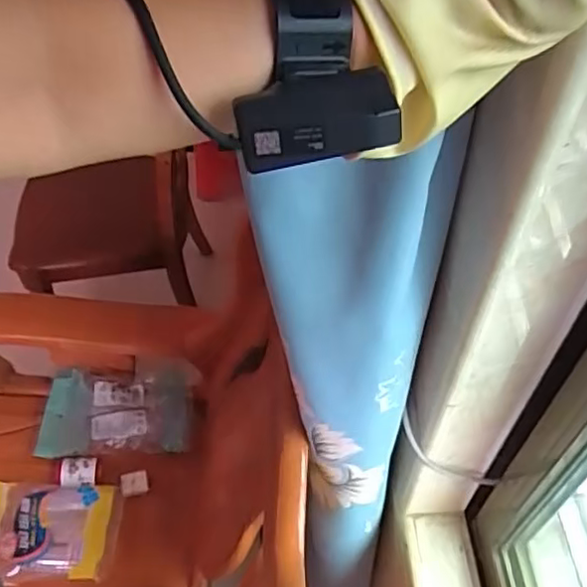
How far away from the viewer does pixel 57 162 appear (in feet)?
0.969

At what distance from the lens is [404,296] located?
1.601 feet

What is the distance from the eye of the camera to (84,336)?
1234mm

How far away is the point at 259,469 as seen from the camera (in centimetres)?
119.0

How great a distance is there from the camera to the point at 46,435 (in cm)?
132.2

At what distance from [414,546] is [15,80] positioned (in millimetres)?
695

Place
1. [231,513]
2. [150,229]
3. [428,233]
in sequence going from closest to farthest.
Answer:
[428,233] < [231,513] < [150,229]

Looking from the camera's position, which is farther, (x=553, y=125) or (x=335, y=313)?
(x=335, y=313)

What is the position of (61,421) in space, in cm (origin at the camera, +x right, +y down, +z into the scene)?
(-47.3, 26.2, 132.4)

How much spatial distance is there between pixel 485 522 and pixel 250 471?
1.835 feet

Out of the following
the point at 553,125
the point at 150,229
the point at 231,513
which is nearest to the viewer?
the point at 553,125

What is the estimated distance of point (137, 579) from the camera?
3.938 feet

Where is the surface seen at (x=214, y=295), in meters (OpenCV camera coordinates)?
(-0.253, 0.007, 2.067)

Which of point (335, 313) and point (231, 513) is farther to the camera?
point (231, 513)

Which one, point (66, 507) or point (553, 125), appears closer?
point (553, 125)

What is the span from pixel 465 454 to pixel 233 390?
0.582 m

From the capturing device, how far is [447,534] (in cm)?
78.1

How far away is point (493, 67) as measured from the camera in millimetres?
306

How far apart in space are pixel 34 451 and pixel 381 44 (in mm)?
1238

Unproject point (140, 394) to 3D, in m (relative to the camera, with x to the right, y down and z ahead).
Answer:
(-0.316, 0.210, 1.337)

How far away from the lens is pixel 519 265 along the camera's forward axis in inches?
17.25

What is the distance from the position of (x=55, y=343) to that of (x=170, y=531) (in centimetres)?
42.7

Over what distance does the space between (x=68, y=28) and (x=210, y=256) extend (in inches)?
69.09
